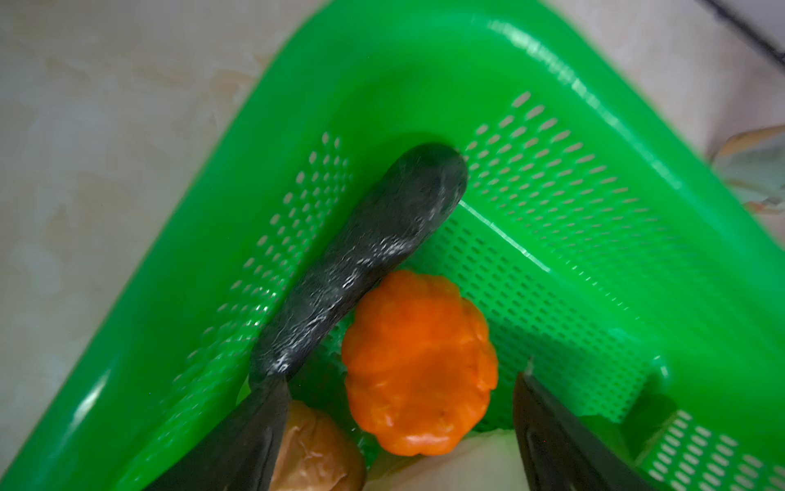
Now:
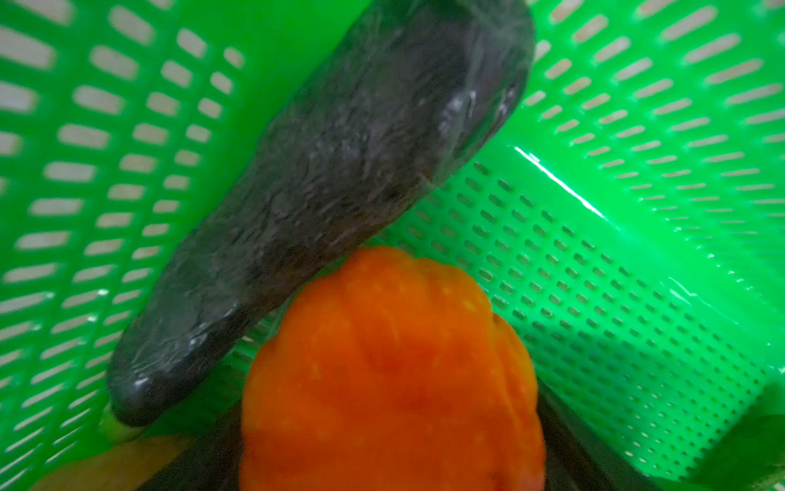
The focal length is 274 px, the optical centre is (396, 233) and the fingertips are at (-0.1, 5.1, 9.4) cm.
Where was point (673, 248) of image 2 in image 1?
[578, 282]
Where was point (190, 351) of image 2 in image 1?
[307, 333]
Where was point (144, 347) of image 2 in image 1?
[281, 333]
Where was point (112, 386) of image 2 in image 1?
[257, 361]
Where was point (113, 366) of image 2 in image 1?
[258, 348]
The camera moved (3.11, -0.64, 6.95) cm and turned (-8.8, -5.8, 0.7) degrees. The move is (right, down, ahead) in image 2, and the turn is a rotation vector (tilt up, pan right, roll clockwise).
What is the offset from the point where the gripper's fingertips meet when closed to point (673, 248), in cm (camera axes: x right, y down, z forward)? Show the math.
Match in image 1: (578, 282)
Lens distortion: small
With the camera's turn undone = (578, 282) rotated by (8.8, 5.8, -0.7) degrees = (618, 239)
Parallax in x = 618 - 673 = -55 px
Pixels from centre = 618 - 396 = 222 px
Depth = (focal length * move right - pixels from centre * move ahead) / parallax = (274 * 3.11 - 222 * 6.95) / (-55) = (852.14 - 1542.9) / (-55) = -690.76 / (-55) = 12.6 cm
Right of the camera = (x - centre x) * depth / focal length = (673 - 396) * 12.6 / 274 = 12.7 cm
Down from the camera = (y - centre y) * depth / focal length = (248 - 233) * 12.6 / 274 = 0.7 cm
Offset = (right, down, depth) - fingertips = (12.7, 0.7, 12.6) - (-0.1, 5.1, 9.4) = (12.8, -4.4, 3.2) cm
Between the fingers? no
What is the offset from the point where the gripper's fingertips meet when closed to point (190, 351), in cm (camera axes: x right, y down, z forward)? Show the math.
Match in image 1: (307, 333)
Lens distortion: small
With the camera's turn undone = (307, 333) rotated by (8.8, 5.8, -0.7) degrees = (341, 286)
Parallax in x = 341 - 190 = 151 px
Pixels from centre = 341 - 396 = -55 px
Depth = (focal length * move right - pixels from centre * move ahead) / parallax = (274 * 3.11 - (-55) * 6.95) / 151 = (852.14 - (-382.25)) / 151 = 1234.39 / 151 = 8.2 cm
Right of the camera: about -6.2 cm
Down from the camera: about 3.3 cm
Offset = (right, down, depth) - fingertips = (-6.2, 3.3, 8.2) - (-0.1, 5.1, 9.4) = (-6.1, -1.8, -1.2) cm
Between the fingers? no
